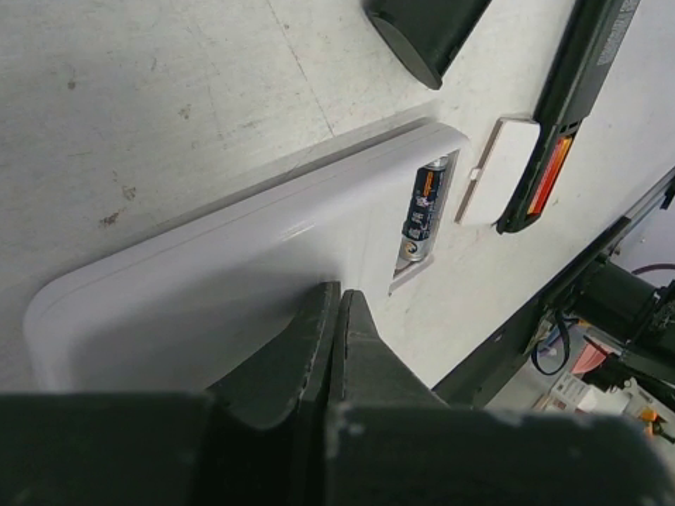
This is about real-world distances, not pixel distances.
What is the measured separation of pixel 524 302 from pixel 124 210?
371 millimetres

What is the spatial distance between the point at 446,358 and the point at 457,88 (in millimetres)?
201

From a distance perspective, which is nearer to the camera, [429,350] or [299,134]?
[299,134]

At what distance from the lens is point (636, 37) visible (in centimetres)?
28.9

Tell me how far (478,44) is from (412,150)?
0.048 metres

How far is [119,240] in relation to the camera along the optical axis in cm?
11.4

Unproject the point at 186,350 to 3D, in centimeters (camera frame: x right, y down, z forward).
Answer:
(-3.2, 2.1, 12.0)

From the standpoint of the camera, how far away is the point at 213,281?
0.378ft

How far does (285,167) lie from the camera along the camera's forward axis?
0.139m

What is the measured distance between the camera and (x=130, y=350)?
10.8cm

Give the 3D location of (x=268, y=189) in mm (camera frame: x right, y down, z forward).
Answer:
(-17, -16, 139)

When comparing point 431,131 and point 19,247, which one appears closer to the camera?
point 19,247

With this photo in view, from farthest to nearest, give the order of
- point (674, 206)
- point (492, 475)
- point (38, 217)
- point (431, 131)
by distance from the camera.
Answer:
point (674, 206)
point (431, 131)
point (38, 217)
point (492, 475)

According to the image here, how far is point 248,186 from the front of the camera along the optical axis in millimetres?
133

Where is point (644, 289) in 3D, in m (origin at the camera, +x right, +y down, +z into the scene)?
(0.277, 0.033, 0.488)

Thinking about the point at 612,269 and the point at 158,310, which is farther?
the point at 612,269

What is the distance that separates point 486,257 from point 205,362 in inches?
7.93

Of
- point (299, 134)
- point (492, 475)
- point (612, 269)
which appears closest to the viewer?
point (492, 475)

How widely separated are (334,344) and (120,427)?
2.79 inches

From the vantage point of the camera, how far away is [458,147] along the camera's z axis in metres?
0.170

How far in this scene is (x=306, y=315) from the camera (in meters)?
0.120

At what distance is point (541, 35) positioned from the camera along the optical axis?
0.672 feet

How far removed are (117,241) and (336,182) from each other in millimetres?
54
